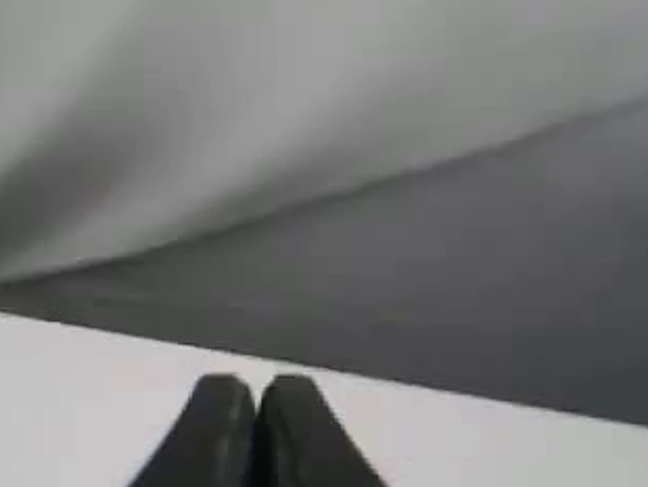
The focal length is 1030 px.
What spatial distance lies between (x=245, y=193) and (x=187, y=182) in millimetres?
54

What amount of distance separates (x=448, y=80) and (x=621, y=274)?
21.8cm

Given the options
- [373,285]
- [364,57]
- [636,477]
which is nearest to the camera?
[636,477]

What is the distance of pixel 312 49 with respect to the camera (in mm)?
799

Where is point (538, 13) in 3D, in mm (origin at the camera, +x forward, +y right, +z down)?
(736, 150, -162)

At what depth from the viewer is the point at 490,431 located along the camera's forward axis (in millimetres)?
667

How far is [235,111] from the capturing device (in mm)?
850

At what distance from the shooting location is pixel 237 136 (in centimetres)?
86.3

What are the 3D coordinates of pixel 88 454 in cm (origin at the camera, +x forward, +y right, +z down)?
(68.4, -15.7, 14.1)

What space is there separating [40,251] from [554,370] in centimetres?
48.4

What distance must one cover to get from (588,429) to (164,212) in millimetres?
432

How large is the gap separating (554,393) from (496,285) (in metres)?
0.13

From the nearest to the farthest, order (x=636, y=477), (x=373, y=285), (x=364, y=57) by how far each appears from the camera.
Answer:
(x=636, y=477)
(x=364, y=57)
(x=373, y=285)

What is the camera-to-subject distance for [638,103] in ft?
2.49

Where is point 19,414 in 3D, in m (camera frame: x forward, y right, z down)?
(0.720, -0.215, 0.122)

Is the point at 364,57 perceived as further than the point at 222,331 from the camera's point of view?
No

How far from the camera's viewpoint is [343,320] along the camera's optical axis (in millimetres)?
965

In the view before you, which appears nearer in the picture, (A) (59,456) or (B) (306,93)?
(A) (59,456)

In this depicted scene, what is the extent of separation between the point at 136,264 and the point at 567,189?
0.40 metres

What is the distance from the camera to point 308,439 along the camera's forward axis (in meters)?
0.10

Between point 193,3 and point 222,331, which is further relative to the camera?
point 222,331

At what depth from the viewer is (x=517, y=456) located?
0.65 metres

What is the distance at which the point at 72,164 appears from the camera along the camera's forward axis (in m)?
0.90
